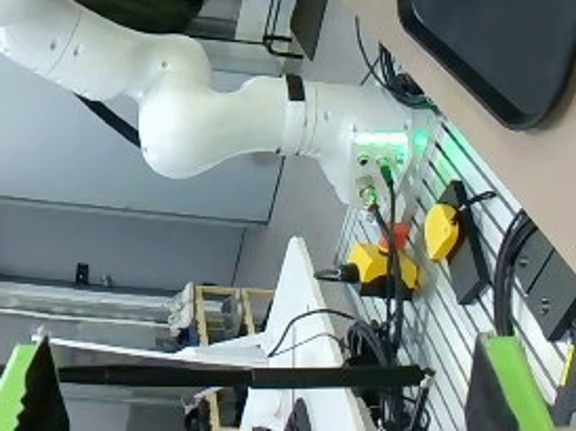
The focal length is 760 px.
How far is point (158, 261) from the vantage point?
17.037ft

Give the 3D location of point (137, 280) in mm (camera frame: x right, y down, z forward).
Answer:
(-1047, 466, 5238)

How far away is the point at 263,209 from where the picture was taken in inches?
184.90

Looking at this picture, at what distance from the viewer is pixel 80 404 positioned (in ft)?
12.087

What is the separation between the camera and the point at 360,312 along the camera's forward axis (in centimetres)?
116.0

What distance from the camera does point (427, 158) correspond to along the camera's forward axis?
3.368 ft

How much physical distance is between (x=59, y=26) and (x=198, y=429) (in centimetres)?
296.2

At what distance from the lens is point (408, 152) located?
3.459 ft

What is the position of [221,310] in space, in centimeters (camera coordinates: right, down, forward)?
(-33.3, 48.4, 383.2)

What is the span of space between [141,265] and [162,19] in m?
1.886

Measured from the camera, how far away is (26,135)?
4.134 metres

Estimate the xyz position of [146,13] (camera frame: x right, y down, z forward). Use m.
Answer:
(-0.761, -1.082, 3.930)

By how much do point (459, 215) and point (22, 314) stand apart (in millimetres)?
3134

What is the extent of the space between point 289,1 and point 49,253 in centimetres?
232.7

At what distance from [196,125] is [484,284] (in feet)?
1.365

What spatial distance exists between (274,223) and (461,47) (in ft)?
12.887

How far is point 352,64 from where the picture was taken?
358.2cm

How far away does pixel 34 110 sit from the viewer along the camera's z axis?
13.346 ft
